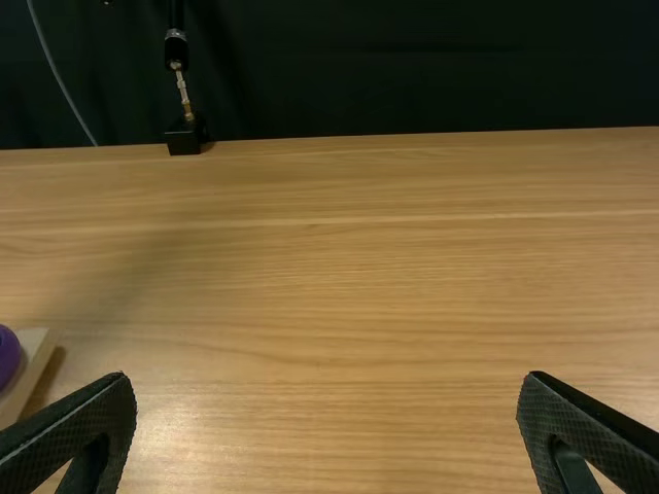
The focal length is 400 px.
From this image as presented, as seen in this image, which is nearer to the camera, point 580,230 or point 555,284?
point 555,284

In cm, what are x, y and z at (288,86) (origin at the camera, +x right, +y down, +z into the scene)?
(-5.7, -27.4, 67.2)

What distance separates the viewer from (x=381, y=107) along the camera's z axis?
67.6cm

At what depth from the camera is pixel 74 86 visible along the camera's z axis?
696mm

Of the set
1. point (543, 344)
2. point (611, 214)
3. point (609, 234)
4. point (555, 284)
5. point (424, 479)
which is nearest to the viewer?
point (424, 479)

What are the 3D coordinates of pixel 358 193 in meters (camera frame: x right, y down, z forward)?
(0.041, -0.063, 0.461)

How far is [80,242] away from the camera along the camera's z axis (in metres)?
0.41

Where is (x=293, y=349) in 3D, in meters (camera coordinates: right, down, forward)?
(-0.021, 0.072, 0.287)

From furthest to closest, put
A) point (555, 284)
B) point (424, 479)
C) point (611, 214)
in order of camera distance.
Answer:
point (611, 214)
point (555, 284)
point (424, 479)

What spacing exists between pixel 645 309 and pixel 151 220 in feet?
1.51

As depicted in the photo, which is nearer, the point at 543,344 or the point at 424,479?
the point at 424,479

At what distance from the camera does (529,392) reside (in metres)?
0.09

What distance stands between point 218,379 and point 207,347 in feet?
0.10

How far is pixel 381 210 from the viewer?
0.43m

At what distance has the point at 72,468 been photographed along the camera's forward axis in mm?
82

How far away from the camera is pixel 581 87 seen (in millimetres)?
626

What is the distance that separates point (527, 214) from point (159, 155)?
494mm

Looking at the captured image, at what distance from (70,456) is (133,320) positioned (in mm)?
268

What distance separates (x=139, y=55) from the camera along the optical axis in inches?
25.79

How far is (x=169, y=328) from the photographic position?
0.31 metres

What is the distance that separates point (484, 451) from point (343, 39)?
60.1 cm

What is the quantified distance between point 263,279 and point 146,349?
0.11m

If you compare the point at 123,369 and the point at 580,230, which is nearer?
the point at 123,369
